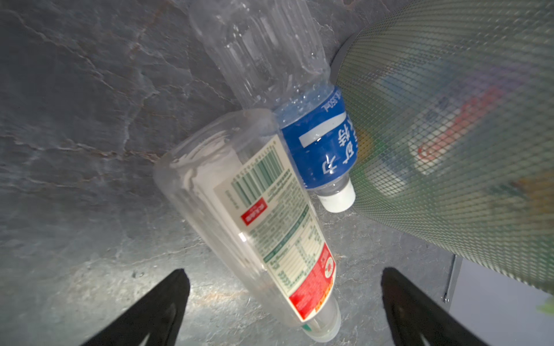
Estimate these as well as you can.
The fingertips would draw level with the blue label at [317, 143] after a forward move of 2 inches.
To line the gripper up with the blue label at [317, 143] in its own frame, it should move 1 inch right and 2 inches up.
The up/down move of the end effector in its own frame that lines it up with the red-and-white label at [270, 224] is 1 inch up.
